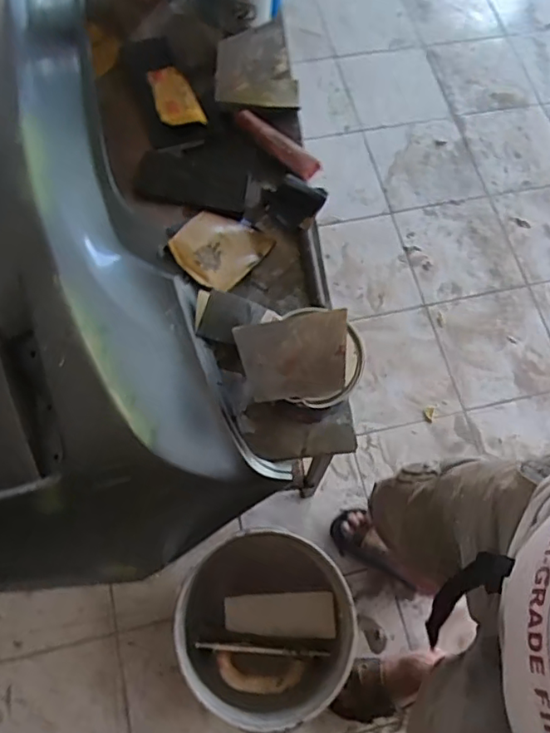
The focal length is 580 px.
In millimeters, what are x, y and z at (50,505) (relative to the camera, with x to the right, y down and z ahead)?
(-273, 169, 705)

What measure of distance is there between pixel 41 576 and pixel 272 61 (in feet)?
2.865

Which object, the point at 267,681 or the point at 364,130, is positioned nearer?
the point at 267,681

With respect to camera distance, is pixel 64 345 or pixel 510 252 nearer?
pixel 64 345

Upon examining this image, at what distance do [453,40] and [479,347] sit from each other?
40.94 inches

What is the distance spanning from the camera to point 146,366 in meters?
0.709

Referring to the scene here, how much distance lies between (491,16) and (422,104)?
479 millimetres

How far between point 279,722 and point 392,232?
118.5 centimetres

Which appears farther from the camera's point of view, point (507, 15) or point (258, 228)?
point (507, 15)

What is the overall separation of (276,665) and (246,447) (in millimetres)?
451

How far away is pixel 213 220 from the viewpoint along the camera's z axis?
0.865 meters

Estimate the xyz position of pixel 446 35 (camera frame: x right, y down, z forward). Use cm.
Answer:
(54.2, -104.6, 183.3)

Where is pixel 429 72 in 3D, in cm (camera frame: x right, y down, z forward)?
(47.0, -89.0, 175.8)

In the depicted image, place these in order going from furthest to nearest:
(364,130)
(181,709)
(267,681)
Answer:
1. (364,130)
2. (181,709)
3. (267,681)

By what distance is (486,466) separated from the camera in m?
0.656

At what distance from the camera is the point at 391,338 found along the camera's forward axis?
1458 mm

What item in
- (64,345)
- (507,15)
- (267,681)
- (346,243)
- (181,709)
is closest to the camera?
(64,345)

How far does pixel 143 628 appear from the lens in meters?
1.201

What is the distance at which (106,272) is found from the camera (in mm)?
747

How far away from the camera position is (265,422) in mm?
783

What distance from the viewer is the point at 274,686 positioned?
38.28 inches

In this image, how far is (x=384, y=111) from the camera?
172.7cm

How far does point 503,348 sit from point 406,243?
37.7cm
